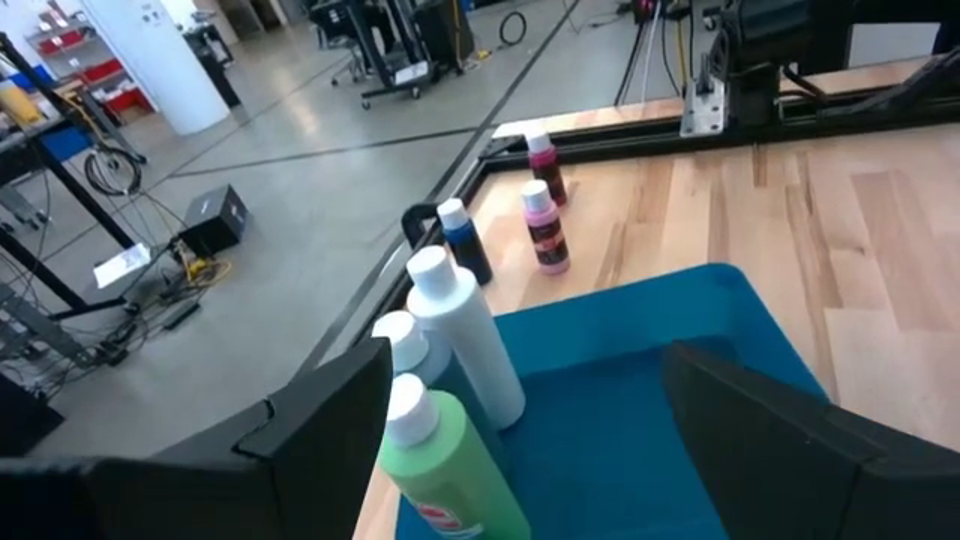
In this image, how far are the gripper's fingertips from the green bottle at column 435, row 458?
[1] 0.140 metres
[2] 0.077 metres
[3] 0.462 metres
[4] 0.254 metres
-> 1
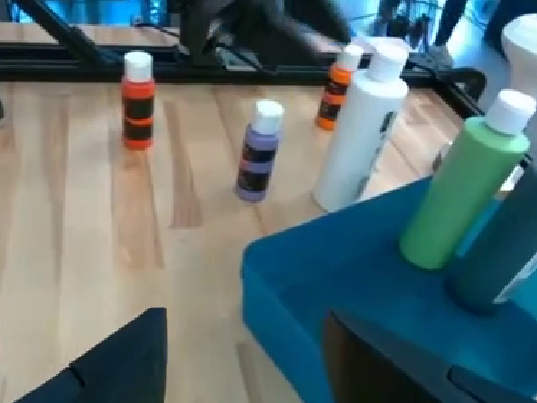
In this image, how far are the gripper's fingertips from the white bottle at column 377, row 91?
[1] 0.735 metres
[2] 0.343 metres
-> 2
